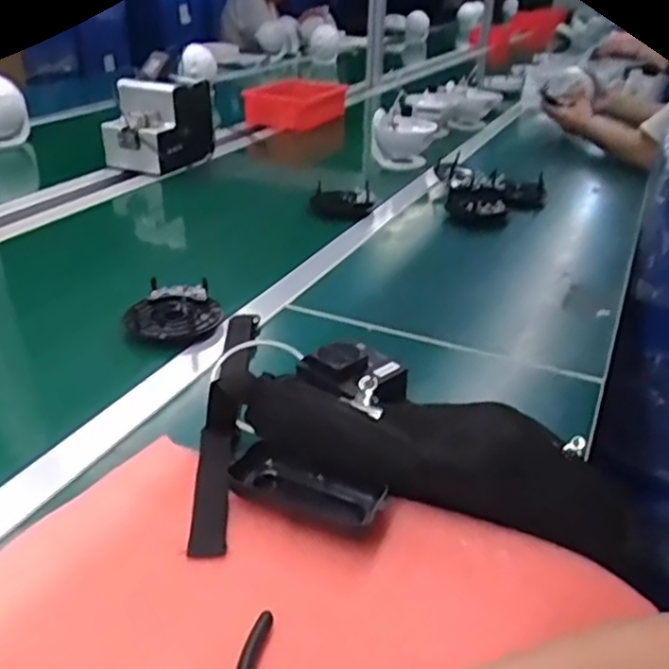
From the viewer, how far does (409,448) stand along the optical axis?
466 millimetres

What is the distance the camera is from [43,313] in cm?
136.8

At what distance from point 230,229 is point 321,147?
19.97 inches

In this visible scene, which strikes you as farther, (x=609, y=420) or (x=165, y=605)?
(x=609, y=420)

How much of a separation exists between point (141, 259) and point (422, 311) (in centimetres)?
60.0

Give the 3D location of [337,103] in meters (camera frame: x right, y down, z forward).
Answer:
(0.008, -0.556, 1.615)

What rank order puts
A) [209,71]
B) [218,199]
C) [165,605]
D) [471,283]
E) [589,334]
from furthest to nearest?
1. [209,71]
2. [218,199]
3. [471,283]
4. [589,334]
5. [165,605]

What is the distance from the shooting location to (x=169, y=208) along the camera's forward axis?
1.37m

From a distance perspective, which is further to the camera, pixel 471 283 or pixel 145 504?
pixel 471 283

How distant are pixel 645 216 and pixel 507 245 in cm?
21.9

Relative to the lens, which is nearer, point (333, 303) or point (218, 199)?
point (333, 303)

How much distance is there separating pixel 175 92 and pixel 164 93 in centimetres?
1.8

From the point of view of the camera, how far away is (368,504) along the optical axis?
0.47 metres

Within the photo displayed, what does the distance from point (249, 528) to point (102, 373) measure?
108.2cm

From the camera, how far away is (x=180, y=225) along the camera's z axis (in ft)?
4.35

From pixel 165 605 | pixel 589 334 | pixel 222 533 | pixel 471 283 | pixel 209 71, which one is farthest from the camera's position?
pixel 209 71

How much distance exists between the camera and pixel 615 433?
114.6 centimetres

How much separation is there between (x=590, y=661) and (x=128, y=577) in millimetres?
272

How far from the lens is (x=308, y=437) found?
49.3 cm

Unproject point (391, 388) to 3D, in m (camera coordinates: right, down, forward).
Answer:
(0.054, 0.052, 0.638)

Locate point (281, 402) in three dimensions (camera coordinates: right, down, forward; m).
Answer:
(-0.039, 0.050, 0.495)

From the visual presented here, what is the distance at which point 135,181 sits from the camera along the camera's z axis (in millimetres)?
1249

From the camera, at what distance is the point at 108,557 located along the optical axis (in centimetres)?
43.3
